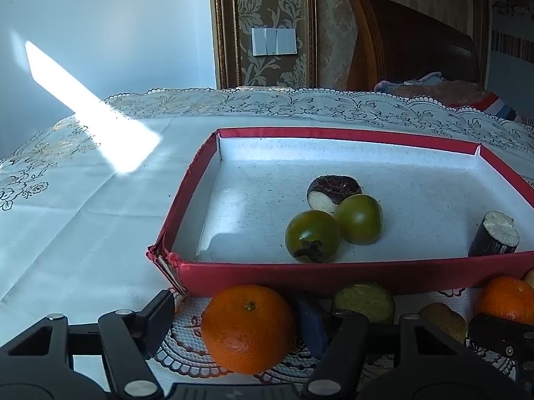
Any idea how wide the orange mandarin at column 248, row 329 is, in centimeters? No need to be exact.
4 cm

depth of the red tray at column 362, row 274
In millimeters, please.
148 mm

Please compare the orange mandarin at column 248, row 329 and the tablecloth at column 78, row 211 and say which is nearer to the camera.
The orange mandarin

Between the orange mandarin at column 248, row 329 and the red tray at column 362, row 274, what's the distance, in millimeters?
66 mm

